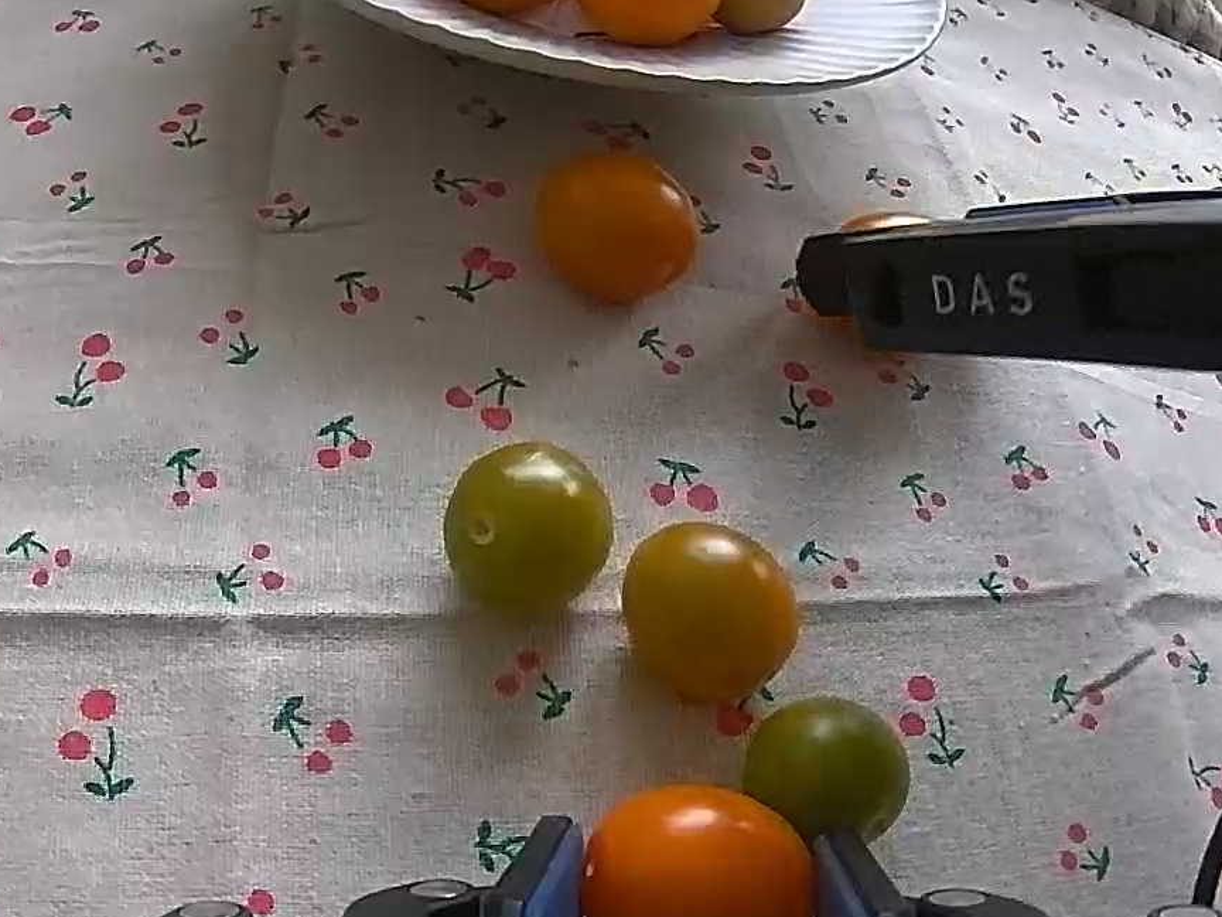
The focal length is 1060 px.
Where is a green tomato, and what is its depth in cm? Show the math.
Location: (826, 763)
Edge pixels: (766, 719), (896, 819)
Apparent span = √((896 − 766)² + (819 − 719)²) = 164 px
Actual span ≈ 2.7 cm
Distance = focal length × actual span ÷ apparent span = 1060 × 2.7 ÷ 164 = 17.5 cm
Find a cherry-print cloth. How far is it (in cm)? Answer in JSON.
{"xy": [64, 329], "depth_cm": 18.3}
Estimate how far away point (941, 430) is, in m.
0.24
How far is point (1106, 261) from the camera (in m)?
0.12
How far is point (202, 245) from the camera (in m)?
0.20
